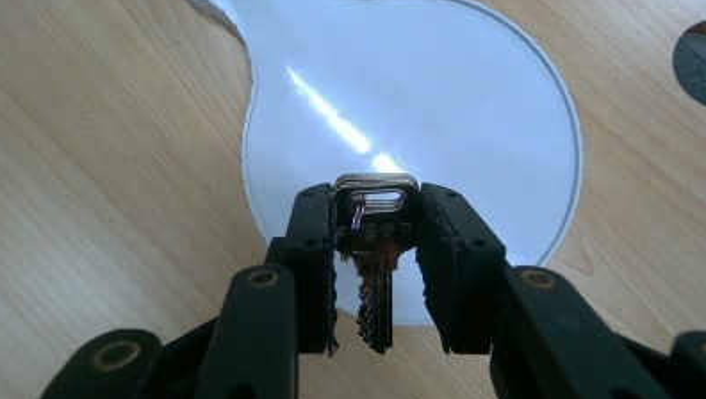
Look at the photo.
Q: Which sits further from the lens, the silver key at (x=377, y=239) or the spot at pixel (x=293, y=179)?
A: spot at pixel (x=293, y=179)
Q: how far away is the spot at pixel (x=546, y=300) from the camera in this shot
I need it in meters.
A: 0.065
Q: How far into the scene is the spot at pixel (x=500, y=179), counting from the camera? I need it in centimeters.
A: 19.4
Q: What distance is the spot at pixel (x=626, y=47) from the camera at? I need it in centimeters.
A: 21.1
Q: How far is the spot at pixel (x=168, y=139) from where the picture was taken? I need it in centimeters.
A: 20.3
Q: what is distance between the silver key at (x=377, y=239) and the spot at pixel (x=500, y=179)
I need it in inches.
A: 4.4
